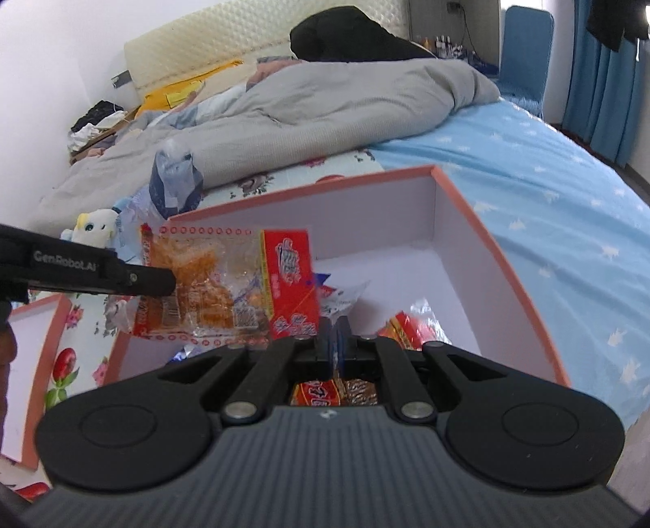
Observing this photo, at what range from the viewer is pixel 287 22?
4.558ft

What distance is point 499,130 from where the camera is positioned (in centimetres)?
61.5

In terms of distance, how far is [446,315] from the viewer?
1.027 feet

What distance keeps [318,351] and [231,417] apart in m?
0.047

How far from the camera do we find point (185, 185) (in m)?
0.410

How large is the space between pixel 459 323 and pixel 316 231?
20.3 cm

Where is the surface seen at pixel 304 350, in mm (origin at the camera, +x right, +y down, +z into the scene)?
(-9, 33, 98)

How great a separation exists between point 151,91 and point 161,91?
8.41 inches

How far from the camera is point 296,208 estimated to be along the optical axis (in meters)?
0.350

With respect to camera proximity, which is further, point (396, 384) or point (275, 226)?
point (275, 226)

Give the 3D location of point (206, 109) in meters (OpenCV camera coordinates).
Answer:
(-0.415, -0.475, 0.863)

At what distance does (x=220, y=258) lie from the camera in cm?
19.7

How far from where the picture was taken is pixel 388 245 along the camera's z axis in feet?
1.308

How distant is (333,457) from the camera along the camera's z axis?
0.043 m

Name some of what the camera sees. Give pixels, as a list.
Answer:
- clear wrapper [341,301]

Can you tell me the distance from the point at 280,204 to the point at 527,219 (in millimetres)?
359

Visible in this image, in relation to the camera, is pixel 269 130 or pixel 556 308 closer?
pixel 556 308

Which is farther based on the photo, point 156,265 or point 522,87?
point 522,87
